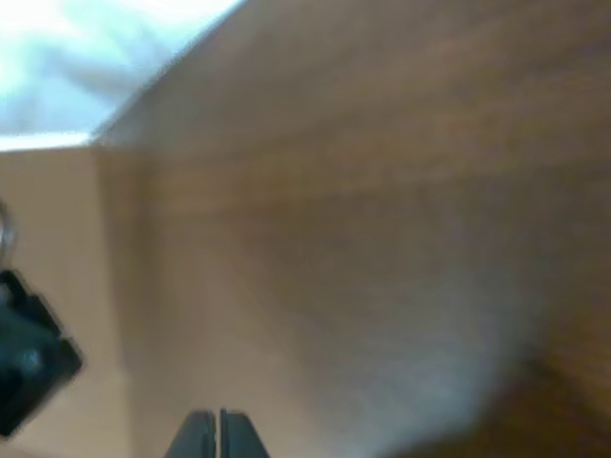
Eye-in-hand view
Prompt: what depth is the point at (x=463, y=450) at
[centimeters] Just the number.
Response: 27.4

Prompt: depth check: the point at (x=51, y=140) beyond the point at (x=502, y=254)?
Response: Yep

Prompt: Please determine how far apart the point at (x=210, y=72) and the point at (x=41, y=354) are. [centimeters] Just the number.
Response: 32.0

Prompt: Tell me how far into the scene the point at (x=41, y=354) sits, measured from the camera. [centimeters] Just the number.
Response: 20.2

Prompt: Please tell me the depth of the point at (x=314, y=193) as seen from the camera. [centimeters] Just the number.
Response: 35.5

